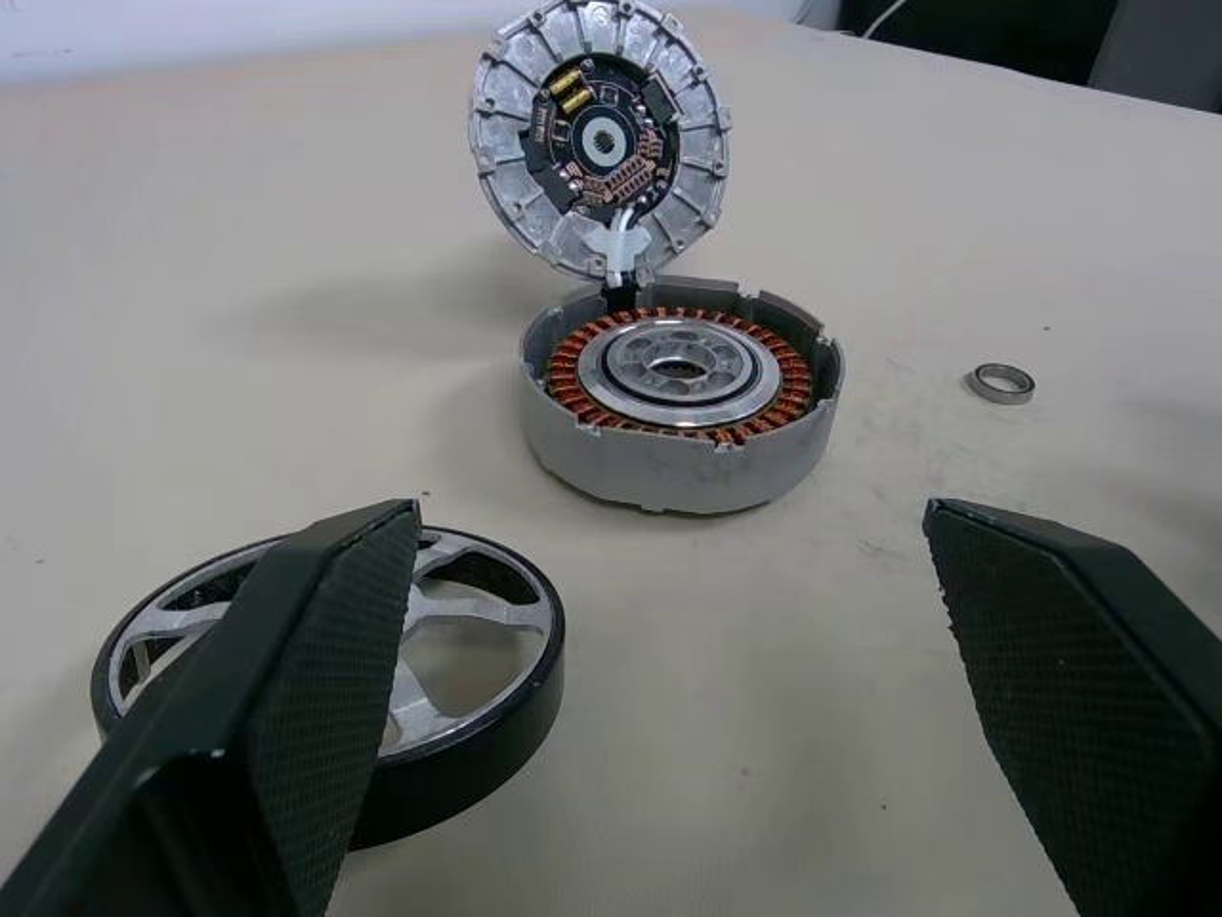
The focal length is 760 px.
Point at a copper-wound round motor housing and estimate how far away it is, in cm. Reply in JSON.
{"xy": [690, 400], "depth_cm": 20.5}
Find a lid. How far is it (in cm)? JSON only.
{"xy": [600, 119], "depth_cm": 24.4}
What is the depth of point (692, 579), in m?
0.184
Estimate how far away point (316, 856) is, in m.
0.069
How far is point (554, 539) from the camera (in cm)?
19.5
